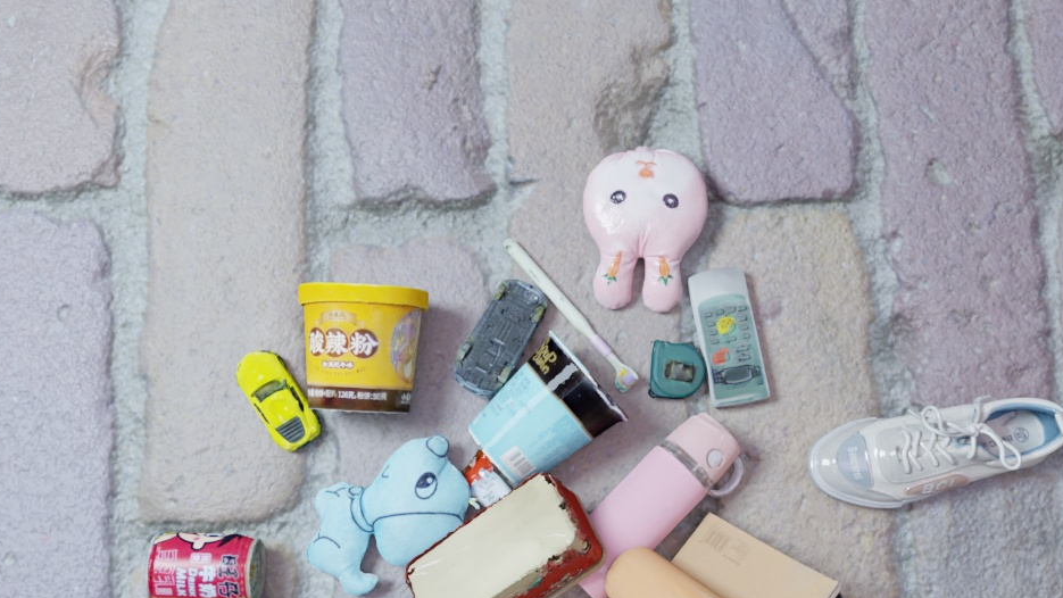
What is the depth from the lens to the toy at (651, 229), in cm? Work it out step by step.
Opposite edges: (648, 148), (648, 309)
Physical size across the view ≈ 15.6 cm
Size in pixels = 309 − 148 = 161 px
Focal length ≈ 1040 px
Depth = focal length × physical size ÷ size in pixels = 1040 × 15.6 ÷ 161 = 100.8 cm
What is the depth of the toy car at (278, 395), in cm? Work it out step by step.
Opposite edges: (248, 353), (306, 445)
Physical size across the view ≈ 10.3 cm
Size in pixels = √((306 − 248)² + (445 − 353)²) = 109 px
Depth = focal length × physical size ÷ size in pixels = 1040 × 10.3 ÷ 109 = 98.3 cm
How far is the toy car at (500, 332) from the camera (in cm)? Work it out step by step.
Opposite edges: (533, 285), (467, 390)
Physical size across the view ≈ 11.9 cm
Size in pixels = √((533 − 467)² + (390 − 285)²) = 124 px
Depth = focal length × physical size ÷ size in pixels = 1040 × 11.9 ÷ 124 = 99.8 cm
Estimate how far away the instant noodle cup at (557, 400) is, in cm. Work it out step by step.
Opposite edges: (489, 460), (590, 374)
Physical size across the view ≈ 12.4 cm
Size in pixels = √((590 − 489)² + (460 − 374)²) = 133 px
Depth = focal length × physical size ÷ size in pixels = 1040 × 12.4 ÷ 133 = 97.0 cm
